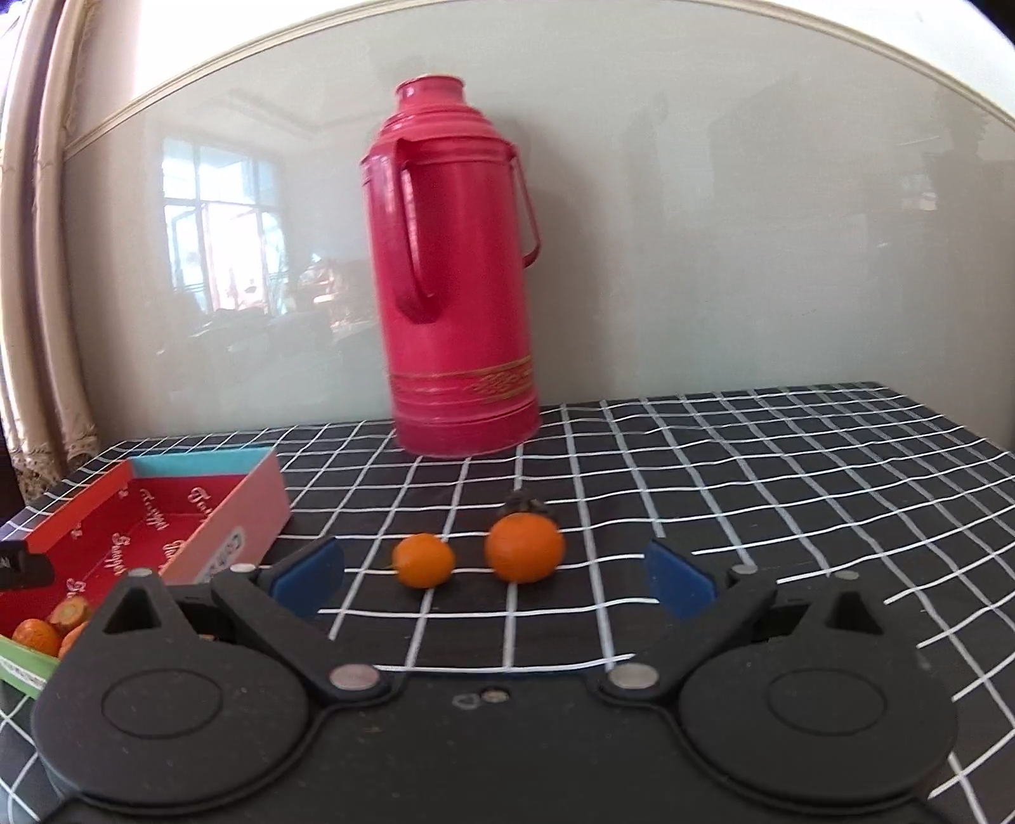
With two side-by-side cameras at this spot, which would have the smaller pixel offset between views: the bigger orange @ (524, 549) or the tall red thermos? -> the tall red thermos
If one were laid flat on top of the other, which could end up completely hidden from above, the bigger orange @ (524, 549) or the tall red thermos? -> the bigger orange
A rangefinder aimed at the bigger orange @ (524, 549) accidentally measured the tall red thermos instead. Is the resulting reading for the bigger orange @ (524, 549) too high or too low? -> too high
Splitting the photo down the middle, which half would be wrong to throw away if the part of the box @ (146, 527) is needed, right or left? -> left
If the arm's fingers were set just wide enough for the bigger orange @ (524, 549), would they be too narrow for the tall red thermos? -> yes
